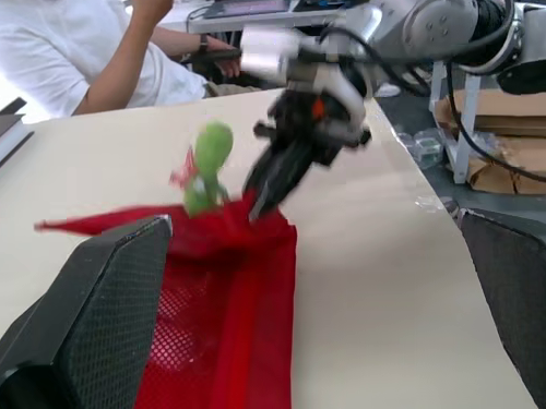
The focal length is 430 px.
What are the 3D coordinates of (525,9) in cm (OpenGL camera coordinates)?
(23.4, 18.0, -37.8)

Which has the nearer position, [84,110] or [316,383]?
[316,383]

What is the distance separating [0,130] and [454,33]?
2.108ft

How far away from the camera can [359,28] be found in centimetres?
33.8

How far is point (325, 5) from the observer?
1249mm

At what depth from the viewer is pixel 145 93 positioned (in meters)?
1.01

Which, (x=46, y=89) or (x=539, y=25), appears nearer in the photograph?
(x=539, y=25)

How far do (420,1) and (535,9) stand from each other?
13.4 centimetres

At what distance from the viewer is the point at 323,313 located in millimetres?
337

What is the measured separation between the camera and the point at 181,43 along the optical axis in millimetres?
1265

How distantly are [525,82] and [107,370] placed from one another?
449mm

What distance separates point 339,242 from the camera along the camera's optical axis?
15.55 inches

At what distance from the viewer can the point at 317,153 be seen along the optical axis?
1.132 ft

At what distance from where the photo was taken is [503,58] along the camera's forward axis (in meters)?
0.37

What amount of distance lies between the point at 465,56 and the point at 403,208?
15.3 cm

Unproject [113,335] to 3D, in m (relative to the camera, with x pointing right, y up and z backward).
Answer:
(-0.026, -0.021, -0.070)

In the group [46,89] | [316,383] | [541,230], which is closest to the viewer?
[541,230]

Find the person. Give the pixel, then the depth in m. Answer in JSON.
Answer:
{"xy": [70, 21], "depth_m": 0.899}
